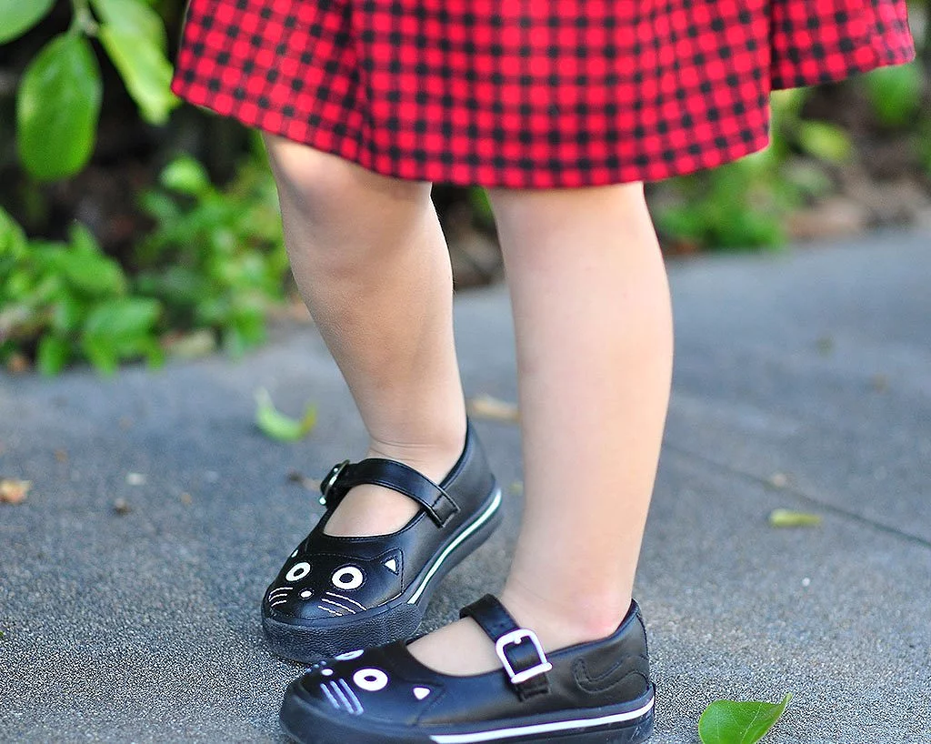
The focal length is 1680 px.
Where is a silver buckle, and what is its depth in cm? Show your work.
Location: (516, 641)
Edge pixels: (505, 633), (536, 674)
Span in the image = √((536 - 505)² + (674 - 633)²) = 51 px
Physical span ≈ 2.1 cm
Depth = focal length · physical span / span in the image = 1680 · 2.1 / 51 = 69.2 cm
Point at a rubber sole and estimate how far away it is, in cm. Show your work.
Location: (390, 612)
Edge pixels: (287, 658), (500, 522)
Span in the image = √((500 - 287)² + (658 - 522)²) = 253 px
Physical span ≈ 11.3 cm
Depth = focal length · physical span / span in the image = 1680 · 11.3 / 253 = 75.0 cm
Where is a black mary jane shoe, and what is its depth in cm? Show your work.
Location: (379, 564)
Edge pixels: (273, 648), (487, 467)
Span in the image = √((487 - 273)² + (648 - 467)²) = 280 px
Physical span ≈ 12.8 cm
Depth = focal length · physical span / span in the image = 1680 · 12.8 / 280 = 76.8 cm
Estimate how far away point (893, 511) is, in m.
0.97
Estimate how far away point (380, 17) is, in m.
0.63
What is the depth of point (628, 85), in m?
0.62
